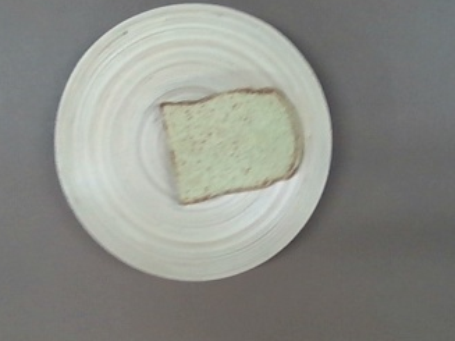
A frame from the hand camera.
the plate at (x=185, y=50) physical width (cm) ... 30.5
